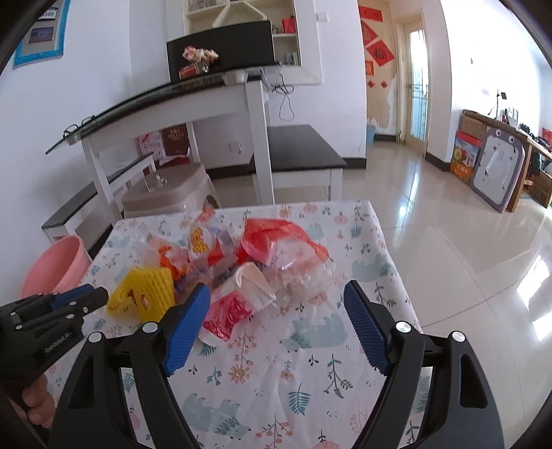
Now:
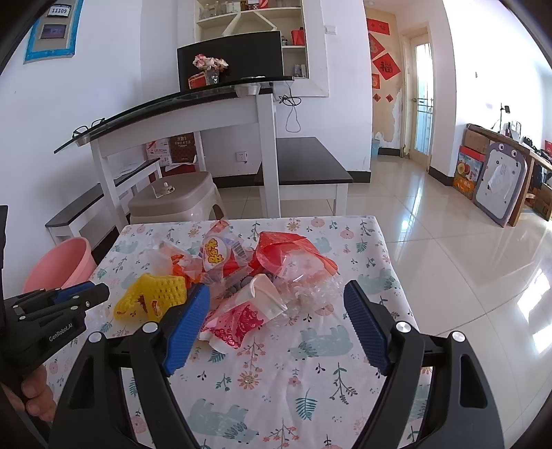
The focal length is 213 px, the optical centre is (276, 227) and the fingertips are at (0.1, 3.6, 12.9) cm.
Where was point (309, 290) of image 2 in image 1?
[299, 279]
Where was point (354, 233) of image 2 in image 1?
[348, 218]
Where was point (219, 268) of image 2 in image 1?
[204, 257]
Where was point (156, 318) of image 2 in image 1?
[148, 313]
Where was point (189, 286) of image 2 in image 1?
[177, 278]
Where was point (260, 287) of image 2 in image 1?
[248, 276]
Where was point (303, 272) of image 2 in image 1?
[292, 259]
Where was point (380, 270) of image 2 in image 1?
[376, 256]
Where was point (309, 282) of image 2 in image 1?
[299, 269]
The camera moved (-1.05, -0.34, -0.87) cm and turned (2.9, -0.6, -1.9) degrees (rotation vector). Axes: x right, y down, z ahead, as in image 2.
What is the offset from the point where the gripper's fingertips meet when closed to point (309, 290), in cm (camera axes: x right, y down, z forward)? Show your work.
Same point in image 1: (299, 279)
Lens distortion: small
With the camera's turn undone = (299, 279) rotated by (-2.9, 0.6, 1.9) degrees = (300, 291)
Disparity in x = 300 - 309 = -9 px, too small to triangulate
Depth by eye: about 19.8 cm
Right of the camera: about 3.2 cm
Down from the camera: about 6.1 cm
Offset = (right, down, depth) - fingertips = (3.2, 6.1, 19.8) - (0.1, 3.6, 12.9) = (3.1, 2.5, 6.9) cm
Would closing now pinch that exact spot? no
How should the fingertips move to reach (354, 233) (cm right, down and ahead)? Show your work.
Same point in image 1: (348, 218)
Lens distortion: small
With the camera's turn undone = (348, 218) rotated by (-2.9, 0.6, 1.9) degrees = (351, 231)
Disparity in x = 351 - 354 = -3 px, too small to triangulate
Depth by eye: about 33.9 cm
Right of the camera: about 13.0 cm
Down from the camera: about 1.0 cm
Offset = (right, down, depth) - fingertips = (13.0, 1.0, 33.9) - (0.1, 3.6, 12.9) = (12.9, -2.6, 21.0) cm
Would closing now pinch that exact spot? no
